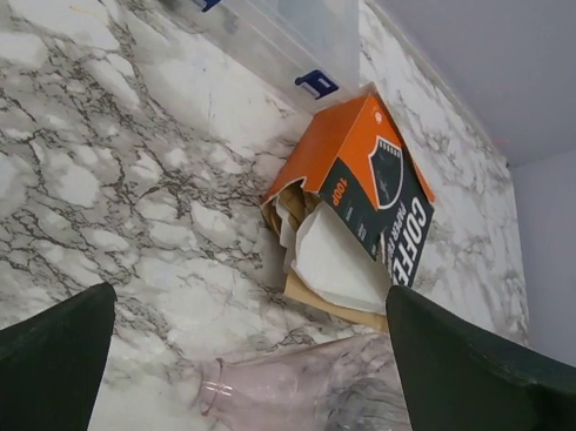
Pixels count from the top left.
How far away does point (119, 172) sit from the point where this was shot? ~25.1 cm
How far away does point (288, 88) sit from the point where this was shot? ~37.3 cm
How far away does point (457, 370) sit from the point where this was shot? ~9.4 cm
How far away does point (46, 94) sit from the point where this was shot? ~22.9 cm
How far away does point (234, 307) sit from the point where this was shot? ~29.5 cm
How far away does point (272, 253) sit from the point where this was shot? ~33.3 cm
